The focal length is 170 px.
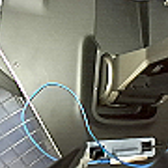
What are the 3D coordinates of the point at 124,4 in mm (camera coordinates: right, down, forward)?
(137, -271, 560)

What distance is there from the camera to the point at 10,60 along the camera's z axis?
0.380 meters

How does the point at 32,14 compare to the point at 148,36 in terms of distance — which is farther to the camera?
the point at 148,36

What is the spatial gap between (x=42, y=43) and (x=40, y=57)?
0.106 ft

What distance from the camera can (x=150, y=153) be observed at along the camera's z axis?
0.454m

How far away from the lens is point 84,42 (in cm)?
43.9

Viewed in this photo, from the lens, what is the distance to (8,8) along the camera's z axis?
15.68 inches

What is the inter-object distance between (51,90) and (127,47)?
280 millimetres

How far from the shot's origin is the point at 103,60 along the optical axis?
39.2 cm

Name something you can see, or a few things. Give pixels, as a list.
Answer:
- looping blue cable [53,84]

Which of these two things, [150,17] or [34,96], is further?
[150,17]

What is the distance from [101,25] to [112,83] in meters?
0.231

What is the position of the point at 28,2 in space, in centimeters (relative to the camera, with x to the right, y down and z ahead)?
(-12.6, -18.9, 41.4)

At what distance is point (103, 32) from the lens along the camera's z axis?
502 millimetres

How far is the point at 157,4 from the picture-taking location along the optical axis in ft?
1.801

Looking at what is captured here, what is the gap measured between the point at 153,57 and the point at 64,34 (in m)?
0.243

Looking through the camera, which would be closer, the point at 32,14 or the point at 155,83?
the point at 155,83

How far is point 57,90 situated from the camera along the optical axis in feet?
1.307
